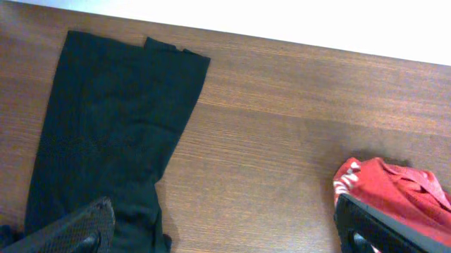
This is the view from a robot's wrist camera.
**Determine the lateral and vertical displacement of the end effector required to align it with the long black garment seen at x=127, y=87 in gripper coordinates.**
left: 17.5cm, down: 4.4cm

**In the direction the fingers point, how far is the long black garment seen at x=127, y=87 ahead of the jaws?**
about 32.5cm

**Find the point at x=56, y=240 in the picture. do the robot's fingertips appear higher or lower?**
higher

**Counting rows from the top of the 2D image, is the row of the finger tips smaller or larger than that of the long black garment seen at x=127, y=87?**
larger

